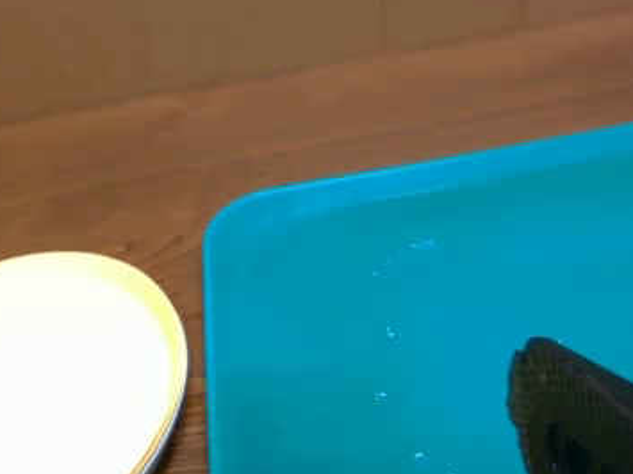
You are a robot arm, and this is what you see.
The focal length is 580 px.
For alignment with the turquoise tray near (605, 239), would you move the gripper left or right?
=> Right.
Going 30 centimetres along the direction the fingers point: short of the turquoise tray near (605, 239) still?
=> No.
